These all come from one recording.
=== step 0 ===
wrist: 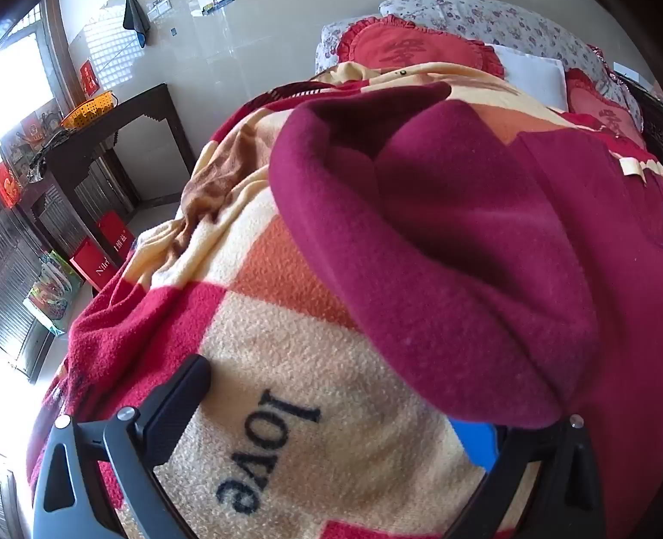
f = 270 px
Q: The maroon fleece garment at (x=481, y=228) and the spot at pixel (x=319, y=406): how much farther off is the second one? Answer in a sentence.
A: From the viewpoint, the spot at pixel (x=319, y=406) is farther than the maroon fleece garment at (x=481, y=228) by approximately 0.025 metres.
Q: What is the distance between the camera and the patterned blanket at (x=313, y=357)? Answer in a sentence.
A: From the look of it, the patterned blanket at (x=313, y=357) is 0.099 metres from the camera.
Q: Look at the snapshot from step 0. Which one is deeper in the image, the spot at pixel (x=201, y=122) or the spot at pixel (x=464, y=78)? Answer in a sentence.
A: Measured from the camera, the farther of the spot at pixel (x=464, y=78) and the spot at pixel (x=201, y=122) is the spot at pixel (x=201, y=122).
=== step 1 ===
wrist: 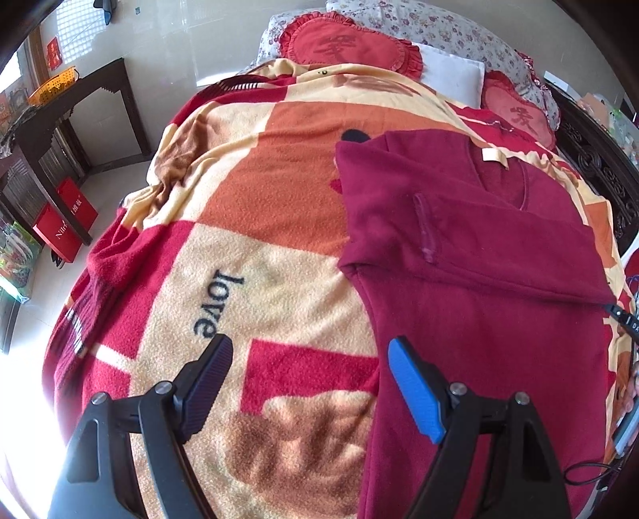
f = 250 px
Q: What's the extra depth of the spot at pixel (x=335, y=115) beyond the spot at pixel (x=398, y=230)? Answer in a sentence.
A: The difference in camera distance, the spot at pixel (x=335, y=115) minus the spot at pixel (x=398, y=230), is 0.083 metres.
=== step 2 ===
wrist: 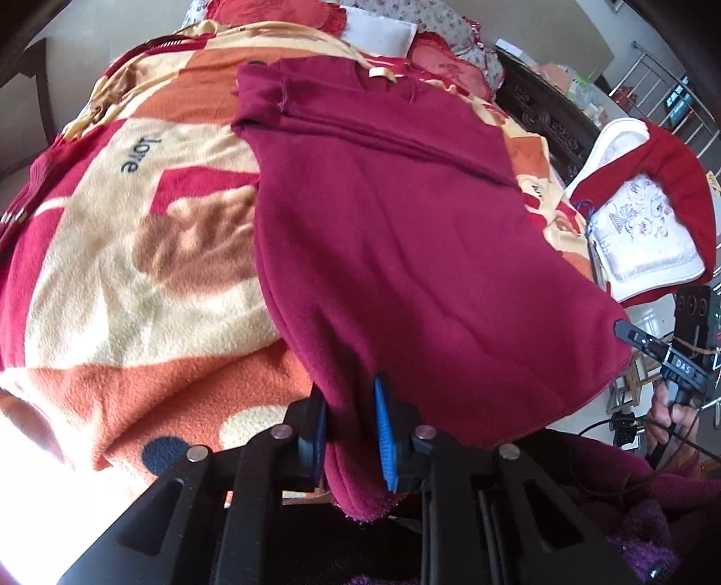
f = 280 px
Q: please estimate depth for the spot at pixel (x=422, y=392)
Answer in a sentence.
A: The range from the camera to the spot at pixel (x=422, y=392) is 0.150 metres.
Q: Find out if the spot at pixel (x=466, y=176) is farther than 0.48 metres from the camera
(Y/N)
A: N
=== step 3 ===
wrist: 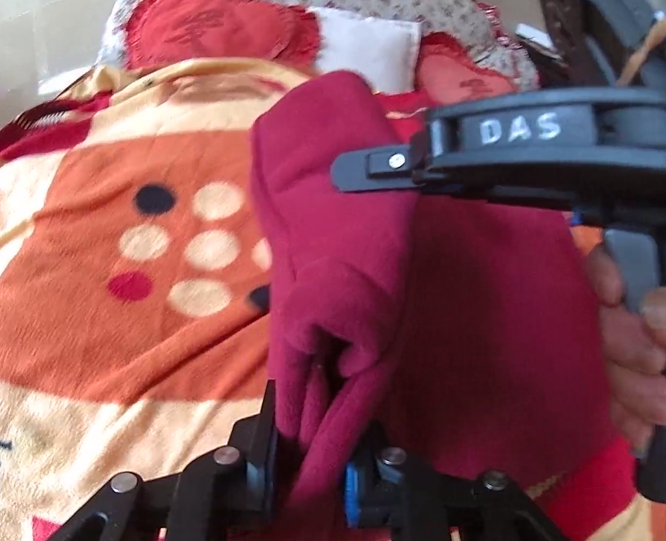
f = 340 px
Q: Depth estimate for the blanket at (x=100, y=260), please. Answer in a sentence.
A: The estimated depth of the blanket at (x=100, y=260) from the camera is 0.201 metres.
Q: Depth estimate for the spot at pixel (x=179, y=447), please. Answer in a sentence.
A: Looking through the camera, the spot at pixel (x=179, y=447) is about 0.149 metres away.
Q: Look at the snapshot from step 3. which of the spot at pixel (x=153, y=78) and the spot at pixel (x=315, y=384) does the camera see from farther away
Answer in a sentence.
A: Of the pair the spot at pixel (x=153, y=78) and the spot at pixel (x=315, y=384), the one farther out is the spot at pixel (x=153, y=78).
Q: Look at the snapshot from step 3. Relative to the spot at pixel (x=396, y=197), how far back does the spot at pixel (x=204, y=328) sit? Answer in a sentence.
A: Behind the spot at pixel (x=396, y=197), at a greater camera distance, sits the spot at pixel (x=204, y=328), by 0.071 metres.
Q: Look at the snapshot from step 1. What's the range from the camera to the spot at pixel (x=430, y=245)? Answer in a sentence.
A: The scene depth at the spot at pixel (x=430, y=245) is 0.179 metres.
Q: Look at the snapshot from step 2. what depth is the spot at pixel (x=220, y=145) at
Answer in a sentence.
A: From the lens, the spot at pixel (x=220, y=145) is about 0.209 metres away.
